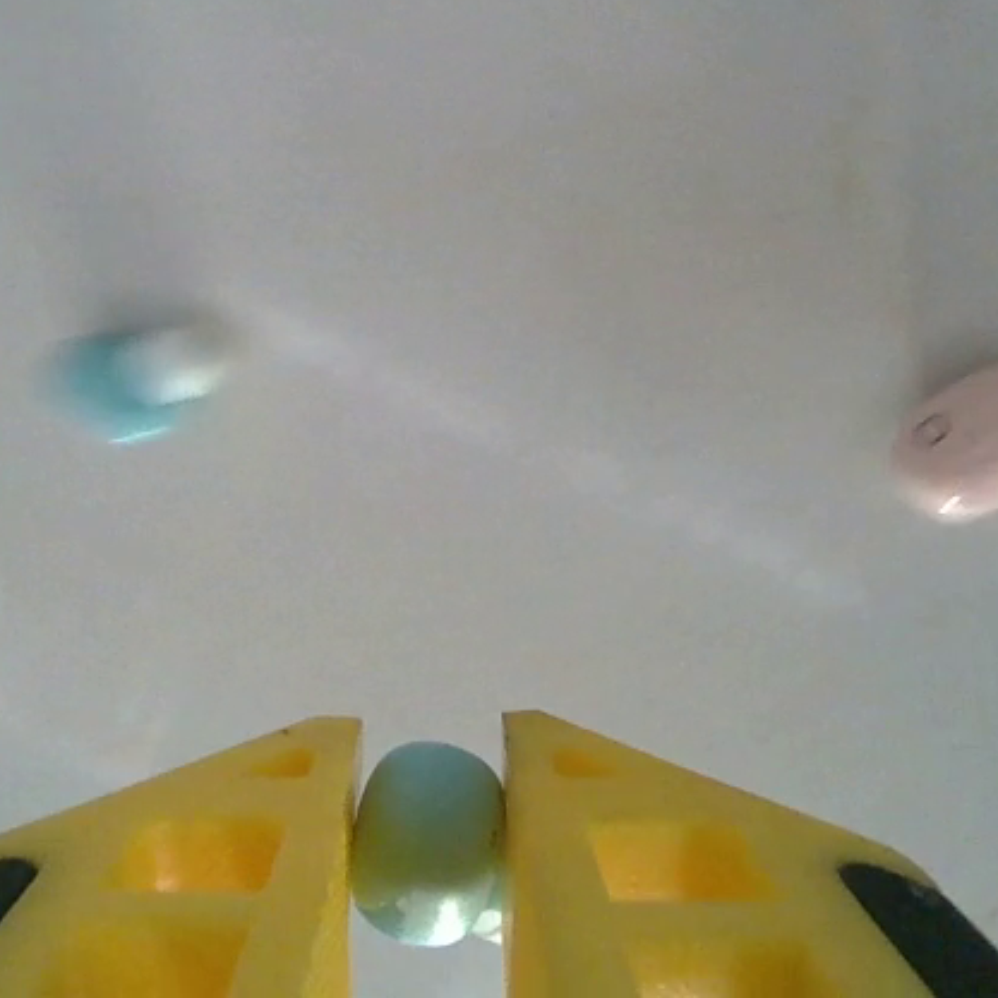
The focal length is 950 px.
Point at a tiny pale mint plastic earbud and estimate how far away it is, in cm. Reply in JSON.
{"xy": [428, 836], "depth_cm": 8.3}
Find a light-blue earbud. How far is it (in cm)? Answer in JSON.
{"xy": [137, 375], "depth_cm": 15.0}
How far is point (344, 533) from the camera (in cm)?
16.2
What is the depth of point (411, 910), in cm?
8.4
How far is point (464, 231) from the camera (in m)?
0.133
